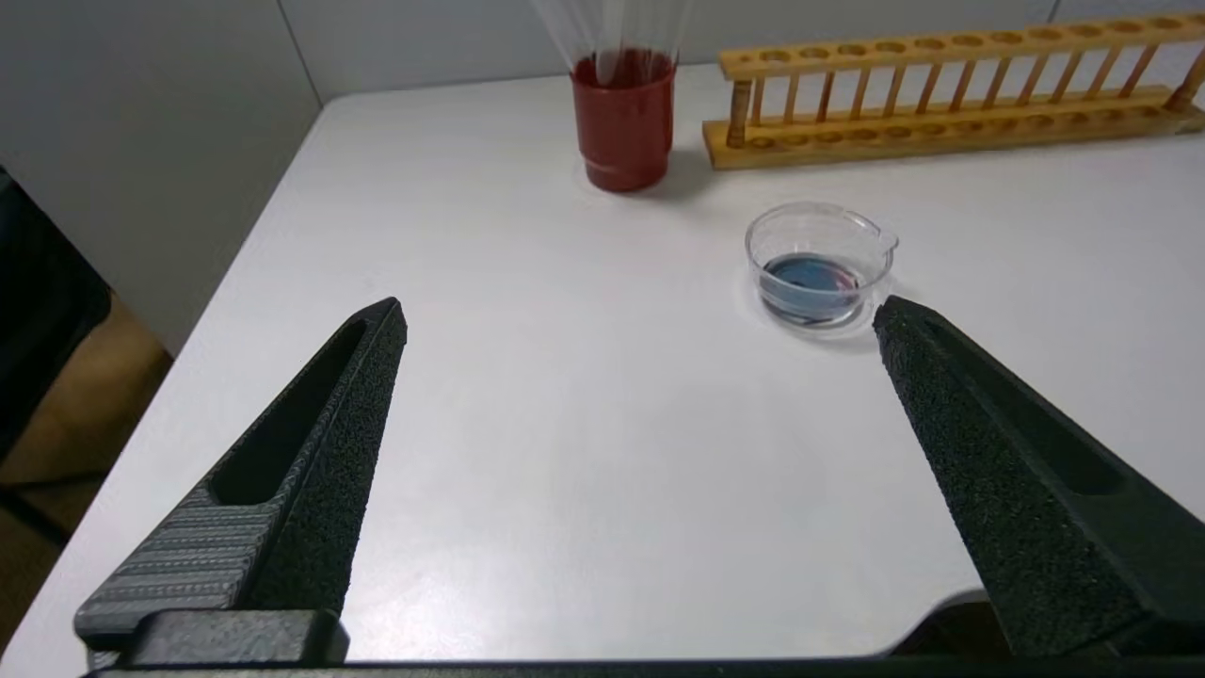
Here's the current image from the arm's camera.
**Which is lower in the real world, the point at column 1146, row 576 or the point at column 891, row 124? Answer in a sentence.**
It's the point at column 891, row 124.

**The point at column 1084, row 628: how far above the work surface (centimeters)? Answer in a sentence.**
It's 20.5 cm up.

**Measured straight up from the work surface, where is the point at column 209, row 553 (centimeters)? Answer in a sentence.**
It's 21.9 cm up.

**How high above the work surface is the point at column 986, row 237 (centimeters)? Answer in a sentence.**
Its height is 0.0 cm.

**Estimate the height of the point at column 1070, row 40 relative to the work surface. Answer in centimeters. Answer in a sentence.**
Its height is 8.5 cm.

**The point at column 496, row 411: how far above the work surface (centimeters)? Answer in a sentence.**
It's 0.0 cm up.

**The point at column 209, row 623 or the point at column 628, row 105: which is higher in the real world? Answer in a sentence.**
The point at column 209, row 623 is higher.

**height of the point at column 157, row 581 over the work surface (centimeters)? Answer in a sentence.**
It's 22.0 cm up.

